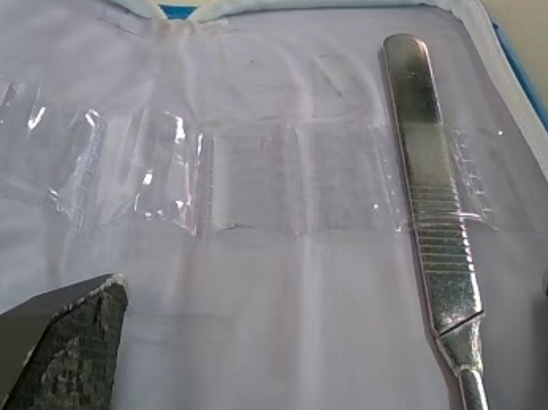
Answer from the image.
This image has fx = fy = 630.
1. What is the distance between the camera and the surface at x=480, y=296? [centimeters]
Around 10 centimeters.
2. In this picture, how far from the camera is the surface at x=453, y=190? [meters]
Around 0.12 meters.
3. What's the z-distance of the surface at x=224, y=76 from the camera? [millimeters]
Around 150 millimeters.
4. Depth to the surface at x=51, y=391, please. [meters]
Around 0.07 meters.
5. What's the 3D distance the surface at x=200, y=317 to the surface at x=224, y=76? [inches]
Around 3 inches.
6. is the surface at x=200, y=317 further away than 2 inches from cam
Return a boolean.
True
